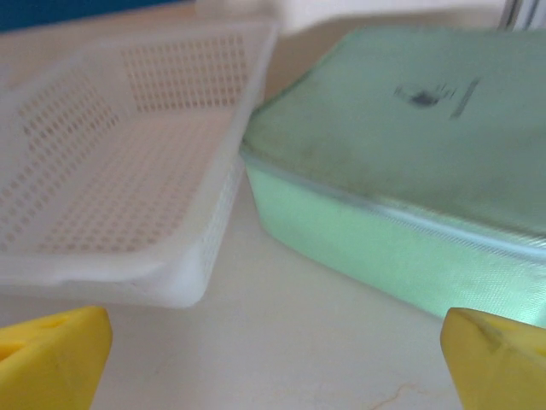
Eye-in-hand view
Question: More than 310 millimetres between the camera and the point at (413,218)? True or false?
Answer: False.

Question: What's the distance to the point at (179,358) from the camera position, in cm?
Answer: About 22.2 centimetres.

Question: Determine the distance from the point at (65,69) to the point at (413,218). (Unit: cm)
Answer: About 41.1 centimetres.

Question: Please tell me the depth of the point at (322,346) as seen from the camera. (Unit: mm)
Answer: About 213 millimetres.

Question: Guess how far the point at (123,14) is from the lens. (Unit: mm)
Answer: About 424 millimetres.

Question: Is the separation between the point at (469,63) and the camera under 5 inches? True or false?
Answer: False.

